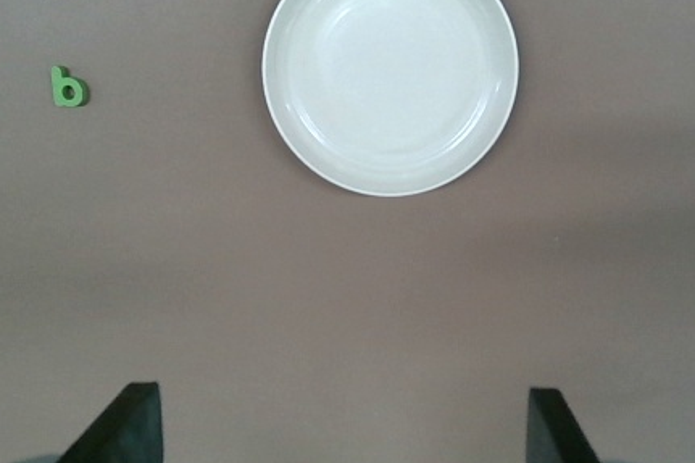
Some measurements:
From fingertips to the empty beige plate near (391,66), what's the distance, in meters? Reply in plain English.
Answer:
It measures 0.370 m.
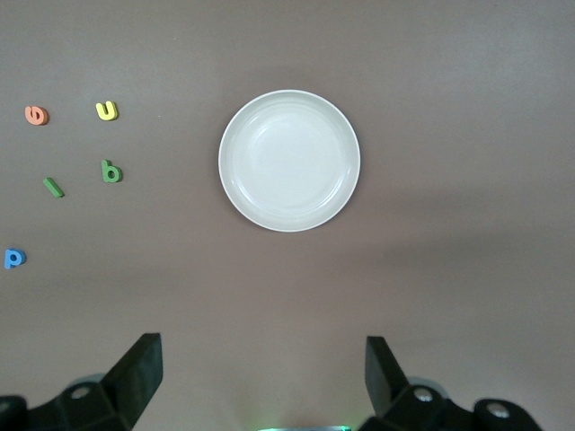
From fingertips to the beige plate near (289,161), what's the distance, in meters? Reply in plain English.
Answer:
It measures 0.371 m.
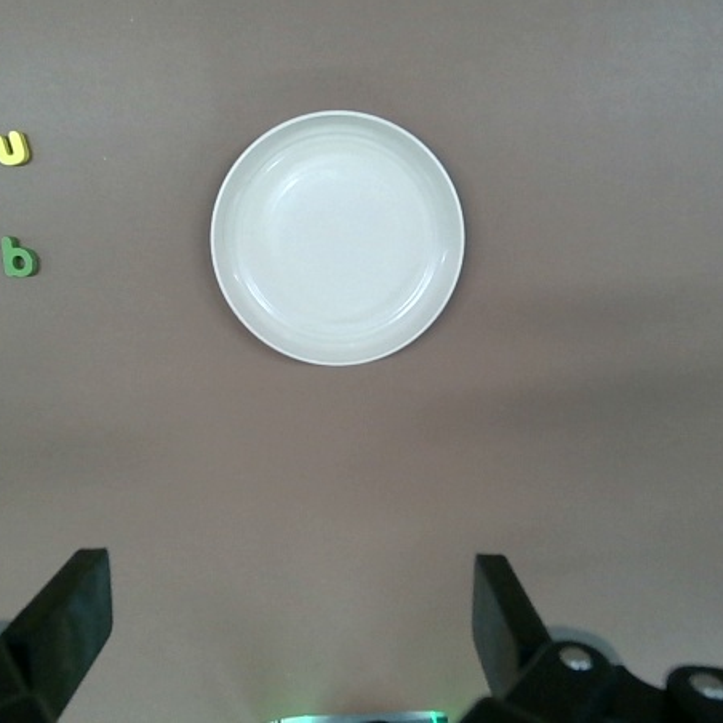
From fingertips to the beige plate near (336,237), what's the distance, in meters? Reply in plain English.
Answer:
It measures 0.370 m.
